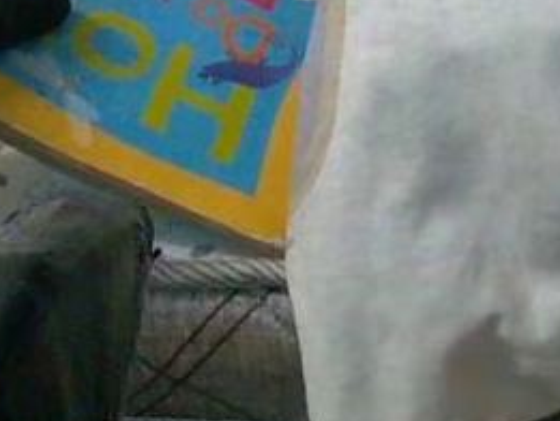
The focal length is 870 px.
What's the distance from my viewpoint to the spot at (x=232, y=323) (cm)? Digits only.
30.6

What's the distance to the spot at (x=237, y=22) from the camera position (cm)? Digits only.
36.3

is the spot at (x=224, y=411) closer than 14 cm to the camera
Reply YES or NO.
NO

